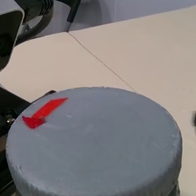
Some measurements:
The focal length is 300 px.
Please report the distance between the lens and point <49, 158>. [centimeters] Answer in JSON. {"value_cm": 7.5}
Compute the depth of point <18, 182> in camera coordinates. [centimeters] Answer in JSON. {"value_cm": 7.5}
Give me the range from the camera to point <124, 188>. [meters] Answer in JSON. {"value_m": 0.068}
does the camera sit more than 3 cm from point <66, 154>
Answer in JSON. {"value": true}
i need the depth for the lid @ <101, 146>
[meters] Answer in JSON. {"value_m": 0.077}
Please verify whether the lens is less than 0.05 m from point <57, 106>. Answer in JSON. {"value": false}
